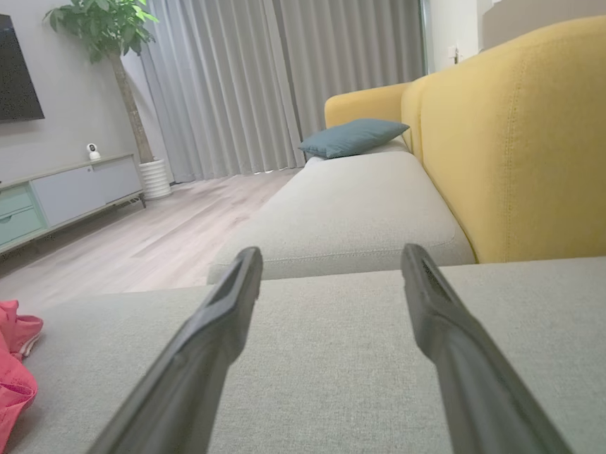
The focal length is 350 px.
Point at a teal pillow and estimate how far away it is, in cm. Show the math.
Pixel: (346, 139)
Edges: (308, 152), (400, 123)
Size in the image = √((400 - 308)² + (152 - 123)²) = 96 px
Real size ≈ 50.1 cm
Distance = focal length · real size / size in the image = 350 · 50.1 / 96 = 182.7 cm
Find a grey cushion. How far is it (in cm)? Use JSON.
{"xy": [359, 205], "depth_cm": 85.0}
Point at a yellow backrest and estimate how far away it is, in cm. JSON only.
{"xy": [563, 125], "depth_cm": 49.0}
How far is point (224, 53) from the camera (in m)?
3.62
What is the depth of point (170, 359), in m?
0.07
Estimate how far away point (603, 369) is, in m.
0.27
